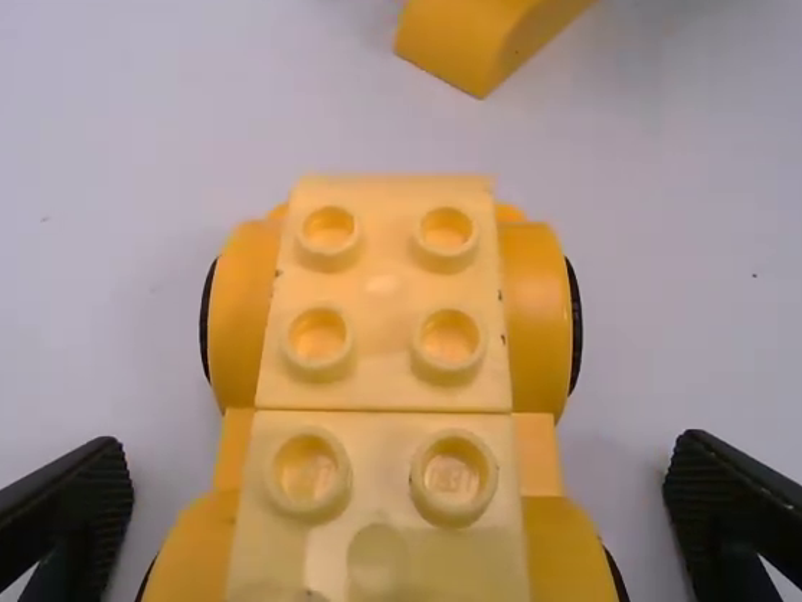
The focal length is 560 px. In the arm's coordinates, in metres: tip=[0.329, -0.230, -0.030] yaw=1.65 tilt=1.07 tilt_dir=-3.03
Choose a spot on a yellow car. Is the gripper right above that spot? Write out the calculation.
Yellow car: pixel (383, 344)
Spot straight below the gripper: (401, 465)
Error right in the picture ≈ -0.001 m
Error up in the picture ≈ 0.006 m
Picture right, in the arm's axes = (cos(yaw), sin(yaw)) = (cos(1.65), sin(1.65)) = (-0.079, 0.997)
Picture up, in the arm's axes = (-sin(yaw), cos(yaw)) = (-0.997, -0.079)
Move = error right × picture right + error up × picture up = -0.001 × (-0.079, 0.997) + 0.006 × (-0.997, -0.079) = (-0.006, -0.001) m
Goal = tip + move = (0.329, -0.230) + (-0.006, -0.001) = (0.323, -0.231) m
Distance to move = √((-0.006)² + (-0.001)²) = 0.006 m
Lined up (within 0.02 m)? 0.006 < 0.02, so yes
